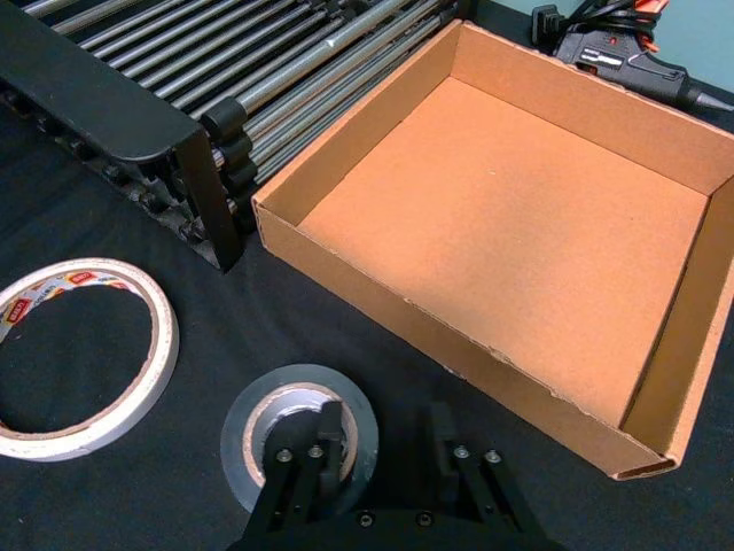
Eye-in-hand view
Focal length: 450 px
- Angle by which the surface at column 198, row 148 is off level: 86°
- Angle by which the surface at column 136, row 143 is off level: 2°
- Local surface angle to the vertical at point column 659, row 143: 1°
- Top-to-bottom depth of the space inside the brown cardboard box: 3.8 cm
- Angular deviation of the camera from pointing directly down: 32°
